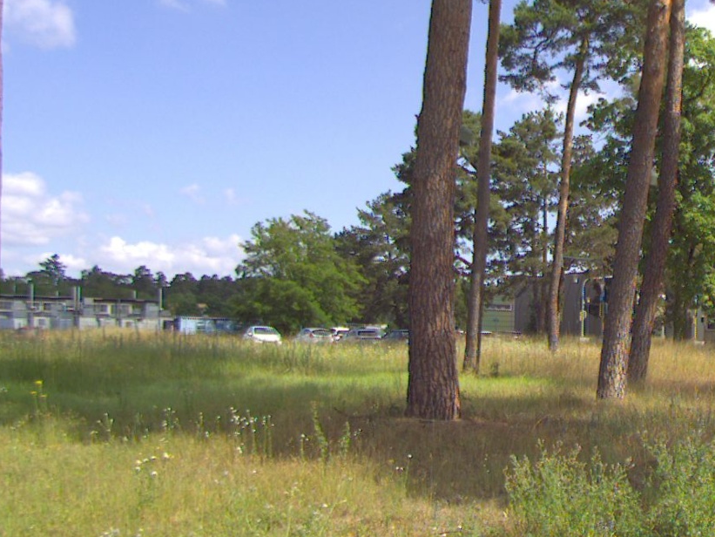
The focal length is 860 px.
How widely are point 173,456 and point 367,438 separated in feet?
5.81

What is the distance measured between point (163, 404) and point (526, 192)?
6822 centimetres

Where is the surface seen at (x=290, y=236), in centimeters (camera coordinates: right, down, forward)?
(-489, -229, 6984)

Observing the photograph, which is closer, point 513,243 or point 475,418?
point 475,418

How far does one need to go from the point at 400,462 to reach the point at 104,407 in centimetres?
708

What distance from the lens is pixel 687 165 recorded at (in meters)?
44.1

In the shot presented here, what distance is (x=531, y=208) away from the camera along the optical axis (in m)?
73.0

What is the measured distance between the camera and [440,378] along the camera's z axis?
36.0 feet

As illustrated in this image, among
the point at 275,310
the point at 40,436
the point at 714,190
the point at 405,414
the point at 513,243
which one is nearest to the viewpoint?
the point at 40,436

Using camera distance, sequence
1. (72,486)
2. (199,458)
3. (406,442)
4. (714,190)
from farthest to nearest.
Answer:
(714,190) → (406,442) → (199,458) → (72,486)

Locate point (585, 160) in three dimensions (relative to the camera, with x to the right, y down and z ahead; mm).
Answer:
(13142, -6103, 48771)

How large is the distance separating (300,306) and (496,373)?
170 ft

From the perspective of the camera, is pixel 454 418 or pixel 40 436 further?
pixel 454 418

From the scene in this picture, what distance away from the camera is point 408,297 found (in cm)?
1103

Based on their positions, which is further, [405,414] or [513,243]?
[513,243]

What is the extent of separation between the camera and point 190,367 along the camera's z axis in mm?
22187

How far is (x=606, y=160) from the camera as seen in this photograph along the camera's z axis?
49.4 meters

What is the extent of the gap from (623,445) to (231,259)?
67.3m

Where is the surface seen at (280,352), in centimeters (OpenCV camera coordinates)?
(-214, 237, 2598)

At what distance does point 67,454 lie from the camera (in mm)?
8280

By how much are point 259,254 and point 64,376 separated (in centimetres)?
5627

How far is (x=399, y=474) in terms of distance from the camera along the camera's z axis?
7.49 m

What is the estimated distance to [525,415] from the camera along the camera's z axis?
10.9m
